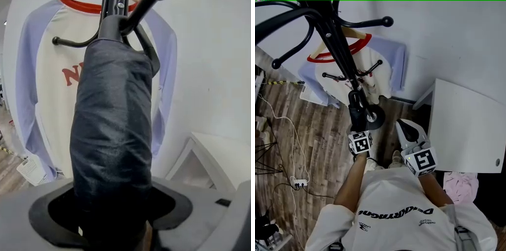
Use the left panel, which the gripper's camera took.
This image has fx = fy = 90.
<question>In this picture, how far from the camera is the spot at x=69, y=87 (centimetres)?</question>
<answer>20.7 centimetres</answer>
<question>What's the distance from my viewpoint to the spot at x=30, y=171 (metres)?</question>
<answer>0.619 metres</answer>
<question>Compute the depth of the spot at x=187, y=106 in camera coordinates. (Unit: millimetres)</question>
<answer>475 millimetres</answer>
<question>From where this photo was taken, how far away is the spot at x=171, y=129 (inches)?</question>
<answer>20.6 inches</answer>
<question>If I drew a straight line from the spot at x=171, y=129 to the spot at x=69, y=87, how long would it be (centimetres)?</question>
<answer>53.0 centimetres</answer>
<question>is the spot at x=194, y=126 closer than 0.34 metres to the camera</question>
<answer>Nope</answer>
